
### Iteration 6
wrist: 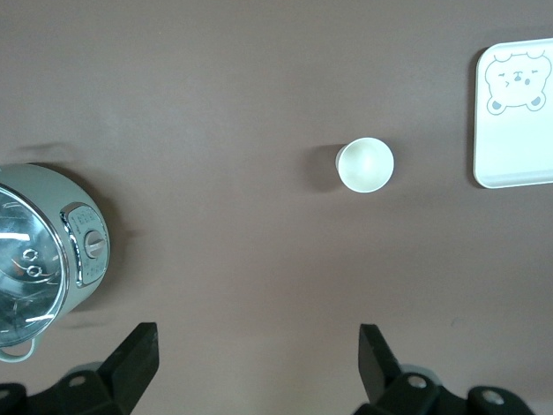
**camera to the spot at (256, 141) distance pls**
21.6in


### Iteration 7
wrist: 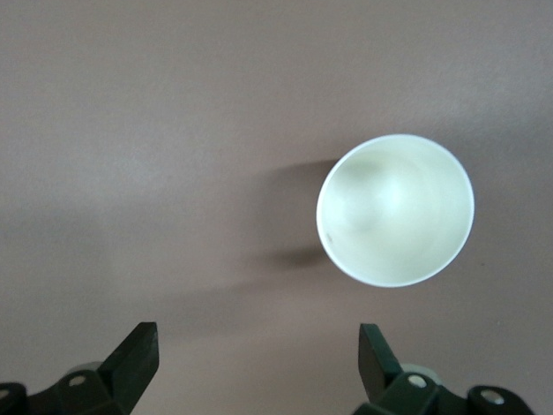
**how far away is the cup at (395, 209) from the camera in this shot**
9.7in

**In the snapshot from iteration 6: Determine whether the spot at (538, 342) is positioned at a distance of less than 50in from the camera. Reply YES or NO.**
YES

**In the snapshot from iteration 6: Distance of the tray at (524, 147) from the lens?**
21.7in

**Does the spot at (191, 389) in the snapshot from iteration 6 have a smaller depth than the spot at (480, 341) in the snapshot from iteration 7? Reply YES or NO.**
NO

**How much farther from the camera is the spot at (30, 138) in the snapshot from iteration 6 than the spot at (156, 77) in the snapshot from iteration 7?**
11.9in

